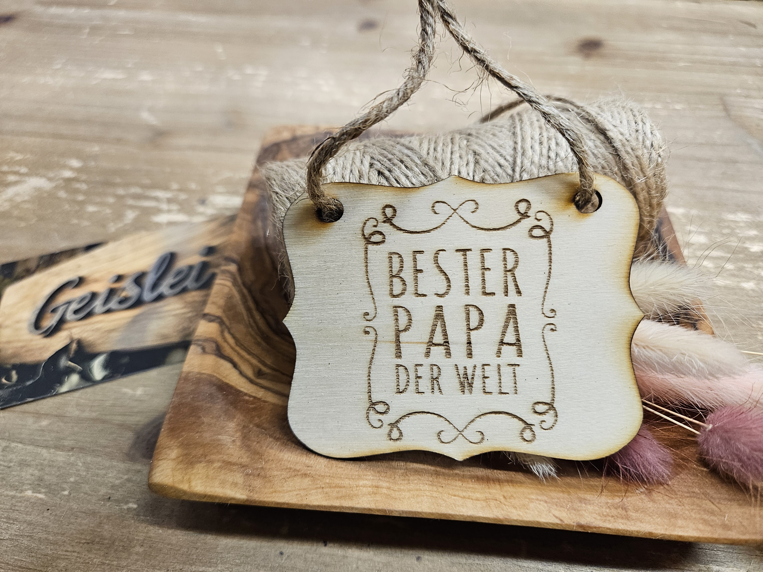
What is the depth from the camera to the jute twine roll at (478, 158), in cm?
16.5
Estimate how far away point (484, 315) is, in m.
0.139
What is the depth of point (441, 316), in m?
0.139
